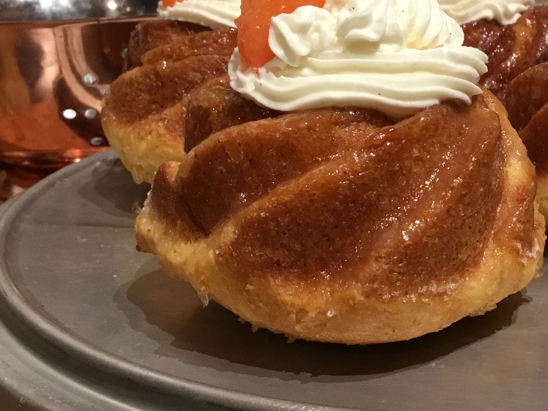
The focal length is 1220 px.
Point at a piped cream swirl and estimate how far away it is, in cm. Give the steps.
Position in the image: (364, 54)
Edges: (229, 62), (483, 53)
Size in pixels = sqrt((483 - 229)**2 + (62 - 53)**2) = 254 px
Physical size ~ 6.3 cm
Depth = focal length * physical size / size in pixels = 1220 * 6.3 / 254 = 30.3 cm
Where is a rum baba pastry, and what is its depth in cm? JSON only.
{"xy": [347, 156], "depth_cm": 29.3}
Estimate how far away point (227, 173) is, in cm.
30.3
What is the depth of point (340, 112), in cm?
30.0
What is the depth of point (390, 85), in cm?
30.1
